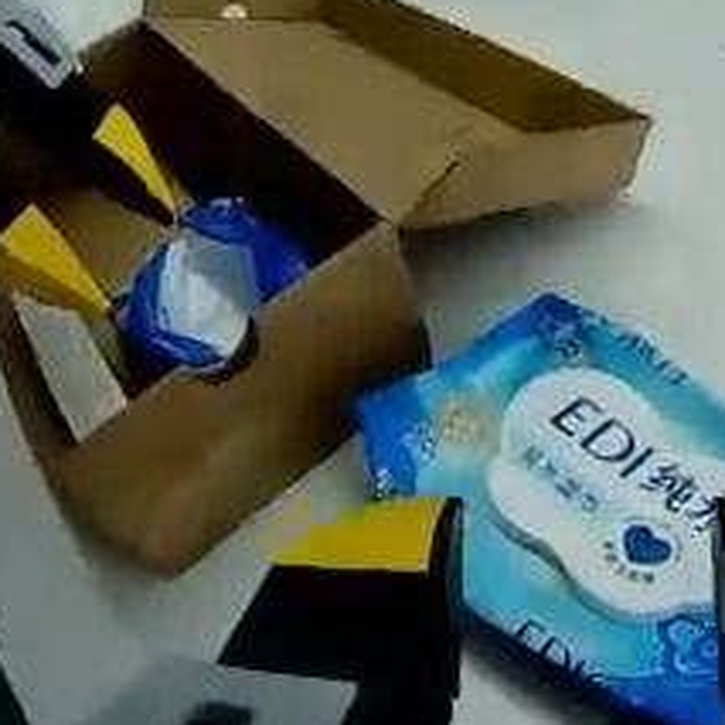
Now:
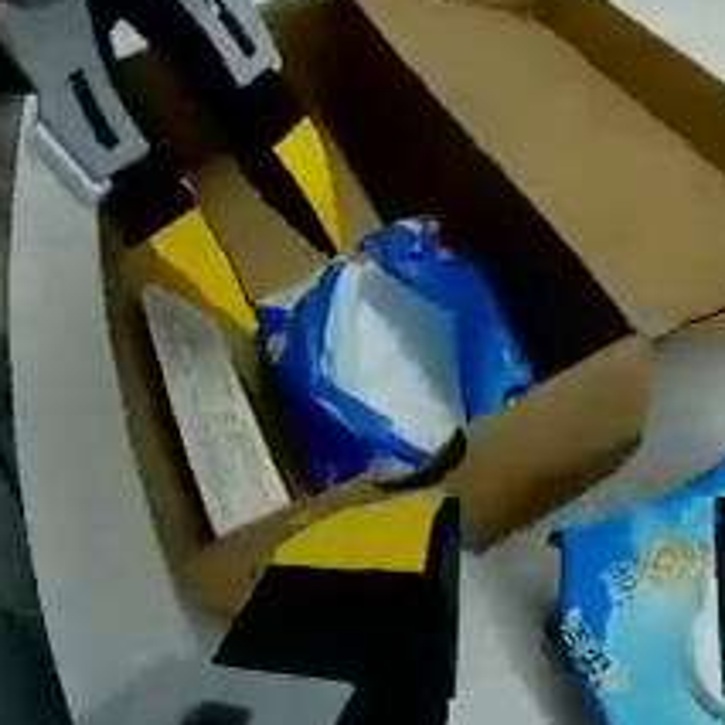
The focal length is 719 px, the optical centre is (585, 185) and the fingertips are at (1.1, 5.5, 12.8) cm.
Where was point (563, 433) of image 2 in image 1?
[339, 317]
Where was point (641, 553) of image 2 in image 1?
[435, 415]
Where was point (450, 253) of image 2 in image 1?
[257, 220]
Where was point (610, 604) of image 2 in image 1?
[415, 464]
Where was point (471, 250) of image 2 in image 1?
[275, 217]
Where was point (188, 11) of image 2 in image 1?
out of view
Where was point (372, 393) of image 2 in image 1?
[202, 332]
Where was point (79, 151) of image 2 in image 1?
out of view
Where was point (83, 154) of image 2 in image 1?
out of view
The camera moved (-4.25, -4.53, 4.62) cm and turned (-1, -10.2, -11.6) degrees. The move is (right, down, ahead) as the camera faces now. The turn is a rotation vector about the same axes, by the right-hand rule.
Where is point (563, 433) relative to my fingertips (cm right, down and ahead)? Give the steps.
In image 1: (339, 317)
Lens distortion: significant, but it mostly cancels in the depth
With the camera's turn undone = (339, 317) rotated by (1, 10.2, 11.6) degrees = (456, 261)
Parallax in y = 261 - 433 = -172 px
Pixels from centre = 261 - 185 = 76 px
Depth = (focal length * move down - pixels from centre * move ahead) / parallax = (719 * (-4.53) - 76 * 4.62) / (-172) = (-3257.07 - 351.12) / (-172) = -3608.19 / (-172) = 21.0 cm
Right of the camera: about -0.7 cm
Down from the camera: about 7.6 cm
Offset = (right, down, depth) - fingertips = (-0.7, 7.6, 21.0) - (1.1, 5.5, 12.8) = (-1.8, 2.1, 8.2) cm
Would the fingertips close on that exact spot? no
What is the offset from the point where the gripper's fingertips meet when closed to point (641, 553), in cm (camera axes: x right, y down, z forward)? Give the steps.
In image 1: (435, 415)
Lens distortion: too large to triangulate
Estimated depth: about 20.3 cm
Right of the camera: about 1.8 cm
Down from the camera: about 11.5 cm
Offset = (right, down, depth) - fingertips = (1.8, 11.5, 20.3) - (1.1, 5.5, 12.8) = (0.7, 6.0, 7.5) cm
Would the fingertips close on that exact spot? no
